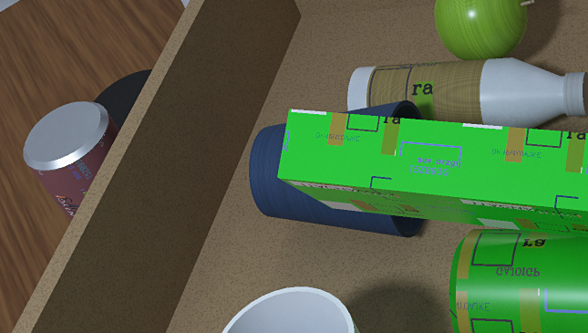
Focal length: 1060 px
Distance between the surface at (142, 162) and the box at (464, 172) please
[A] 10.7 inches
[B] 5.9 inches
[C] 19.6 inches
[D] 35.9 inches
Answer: [A] 10.7 inches
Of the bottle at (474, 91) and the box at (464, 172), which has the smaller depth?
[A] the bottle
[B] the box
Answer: [B] the box
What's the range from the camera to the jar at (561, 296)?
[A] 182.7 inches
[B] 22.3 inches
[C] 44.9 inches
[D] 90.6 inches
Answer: [B] 22.3 inches
